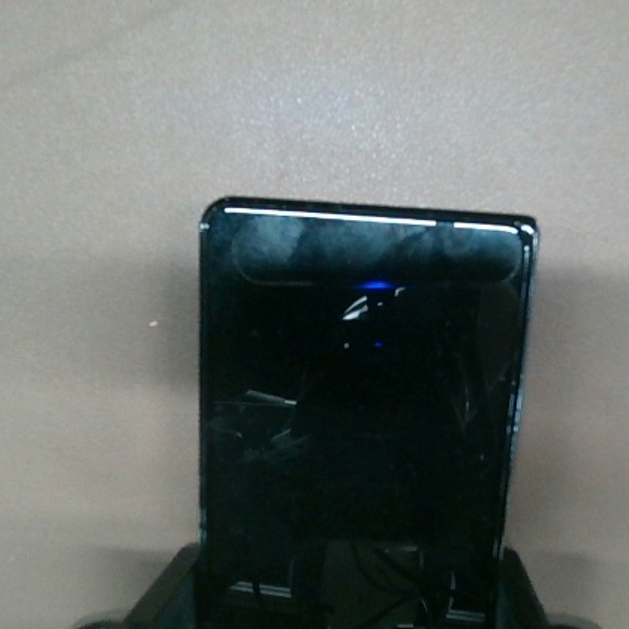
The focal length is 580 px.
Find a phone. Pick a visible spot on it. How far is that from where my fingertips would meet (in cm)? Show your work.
Where the fingertips would meet: at (353, 572), depth: about 16.4 cm
Phone: at (363, 328), depth: about 11.9 cm
Ahead = object depth - fingertip depth = 11.9 - 16.4 = -4.5 cm
Right of the fingertips: about 0.5 cm
Down from the fingertips: about -6.6 cm
Straight-line distance = sqrt(ahead^2 + right^2 + down^2) = sqrt((-4.5)^2 + 0.5^2 + (-6.6)^2) = 8.0 cm
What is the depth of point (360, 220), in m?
0.114
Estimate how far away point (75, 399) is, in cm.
14.0
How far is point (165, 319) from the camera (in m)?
0.135
